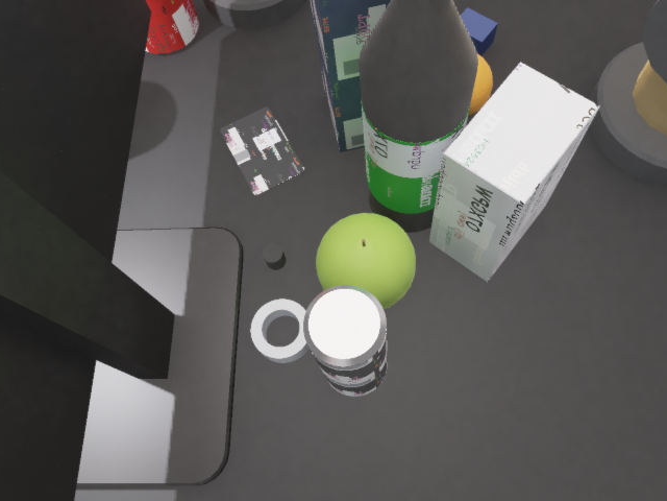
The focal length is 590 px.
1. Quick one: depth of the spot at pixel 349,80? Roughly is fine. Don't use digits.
forty-eight centimetres
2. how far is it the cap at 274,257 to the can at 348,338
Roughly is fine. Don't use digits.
seventeen centimetres
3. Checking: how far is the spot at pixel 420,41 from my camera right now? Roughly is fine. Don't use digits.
thirty-three centimetres
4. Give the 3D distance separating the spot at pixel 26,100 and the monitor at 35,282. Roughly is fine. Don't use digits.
twelve centimetres
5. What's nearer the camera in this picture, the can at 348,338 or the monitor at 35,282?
the monitor
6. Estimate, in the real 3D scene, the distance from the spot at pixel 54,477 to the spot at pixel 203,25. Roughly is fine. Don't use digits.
forty-seven centimetres
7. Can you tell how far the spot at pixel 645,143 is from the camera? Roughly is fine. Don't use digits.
fifty-one centimetres
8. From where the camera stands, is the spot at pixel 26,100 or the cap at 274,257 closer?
the spot at pixel 26,100
